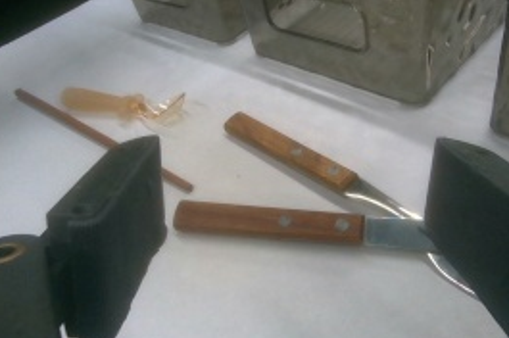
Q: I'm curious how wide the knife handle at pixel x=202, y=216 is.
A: It measures about 1.5 centimetres.
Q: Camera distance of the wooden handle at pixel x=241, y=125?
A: 26.5 centimetres or so.
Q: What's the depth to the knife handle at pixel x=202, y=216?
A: The depth is 21.5 centimetres.
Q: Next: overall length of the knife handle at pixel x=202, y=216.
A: I make the knife handle at pixel x=202, y=216 about 9.5 centimetres.
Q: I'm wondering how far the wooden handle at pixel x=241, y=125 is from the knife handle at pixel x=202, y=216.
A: That's roughly 7.1 centimetres.
